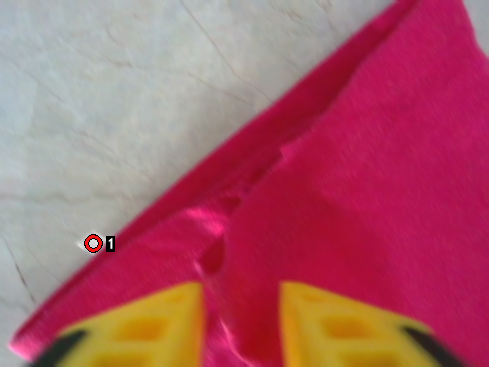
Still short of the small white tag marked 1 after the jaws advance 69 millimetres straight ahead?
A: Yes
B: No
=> B: No
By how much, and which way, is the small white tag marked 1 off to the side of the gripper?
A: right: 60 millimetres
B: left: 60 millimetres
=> B: left: 60 millimetres
